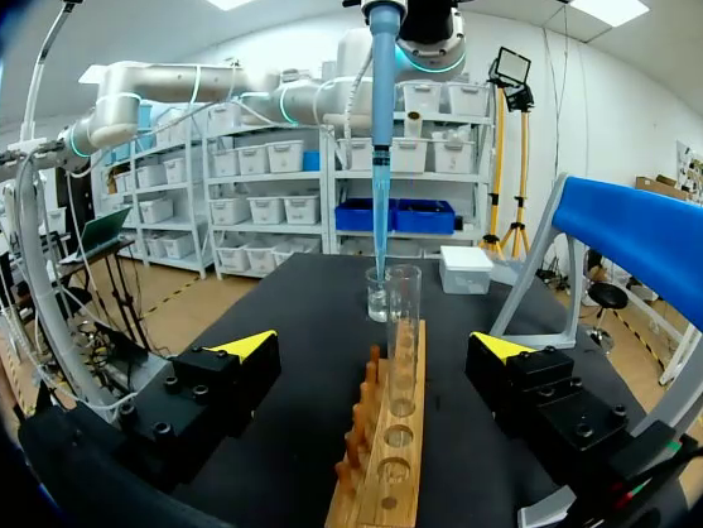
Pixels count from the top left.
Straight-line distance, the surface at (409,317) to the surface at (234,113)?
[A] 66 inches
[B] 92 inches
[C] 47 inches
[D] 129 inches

[B]

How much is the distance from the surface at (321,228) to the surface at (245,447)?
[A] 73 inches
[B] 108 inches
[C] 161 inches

[A]

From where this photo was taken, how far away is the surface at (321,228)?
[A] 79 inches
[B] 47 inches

[A]

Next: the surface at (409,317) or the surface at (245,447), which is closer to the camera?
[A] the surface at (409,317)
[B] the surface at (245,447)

[A]

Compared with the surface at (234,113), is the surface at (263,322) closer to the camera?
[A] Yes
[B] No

[A]

